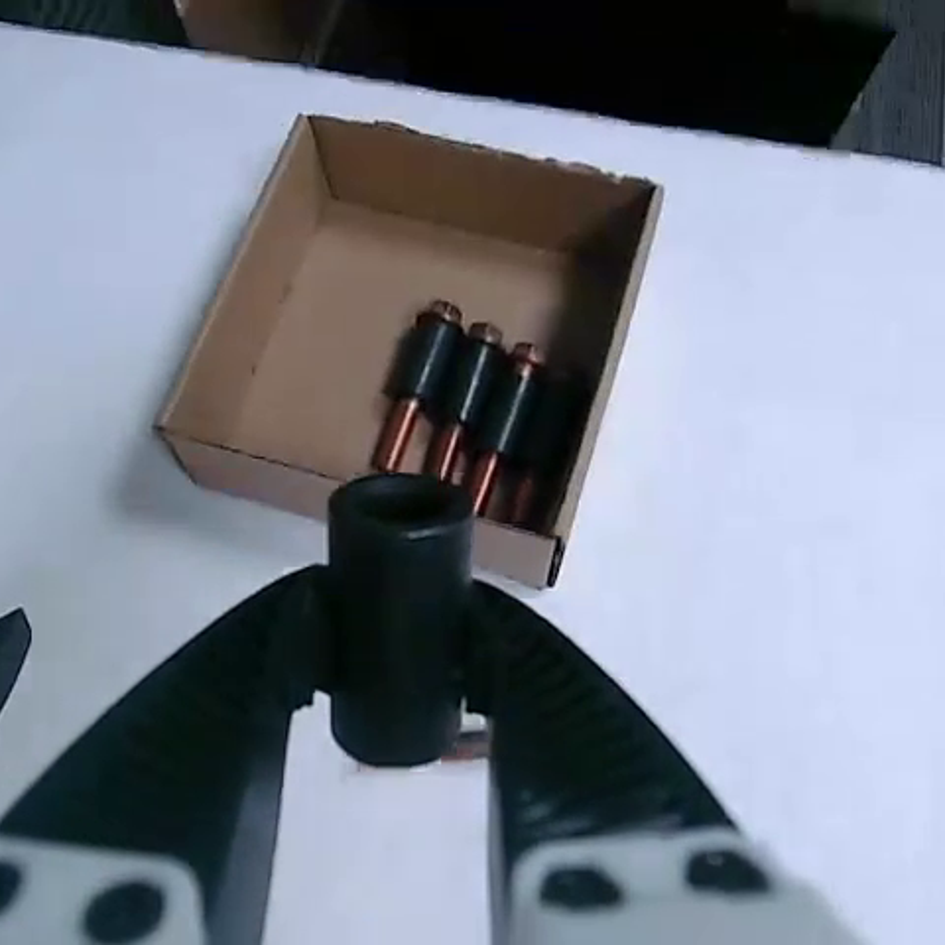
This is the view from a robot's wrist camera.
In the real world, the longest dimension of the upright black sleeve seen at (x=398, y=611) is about 4.4 centimetres.
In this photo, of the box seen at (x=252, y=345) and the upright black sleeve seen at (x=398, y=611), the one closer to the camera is the upright black sleeve.
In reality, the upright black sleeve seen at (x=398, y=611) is 2.1 centimetres wide.
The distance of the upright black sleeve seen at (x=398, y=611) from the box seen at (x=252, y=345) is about 26.2 centimetres.
